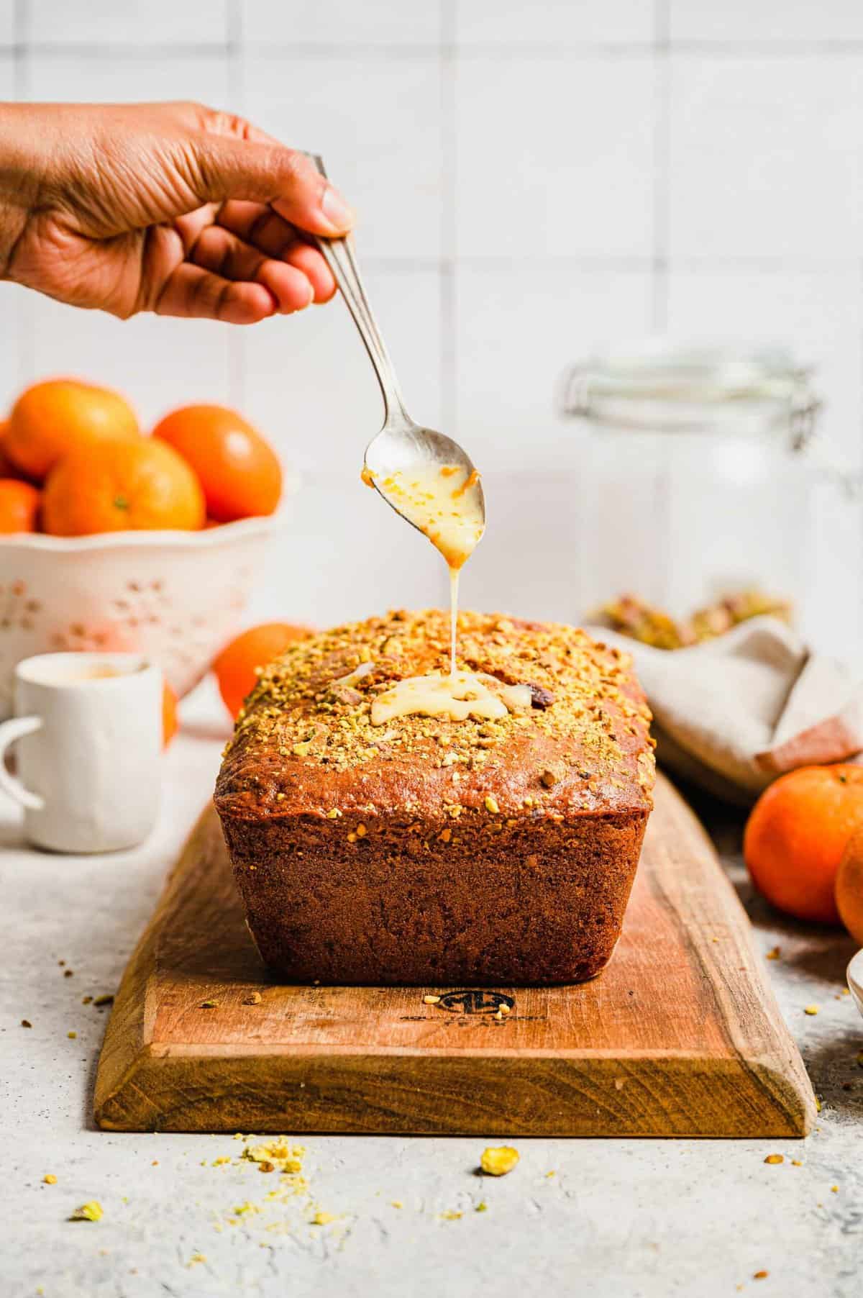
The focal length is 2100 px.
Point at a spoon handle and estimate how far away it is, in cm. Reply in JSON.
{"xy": [362, 311], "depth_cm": 61.0}
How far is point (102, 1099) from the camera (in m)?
0.508
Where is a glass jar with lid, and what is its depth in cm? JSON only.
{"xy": [692, 475], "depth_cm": 85.7}
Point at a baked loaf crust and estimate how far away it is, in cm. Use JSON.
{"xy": [438, 806], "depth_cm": 53.5}
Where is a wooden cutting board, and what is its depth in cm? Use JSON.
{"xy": [458, 1049], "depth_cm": 51.0}
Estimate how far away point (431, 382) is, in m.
0.990
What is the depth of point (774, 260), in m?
0.972
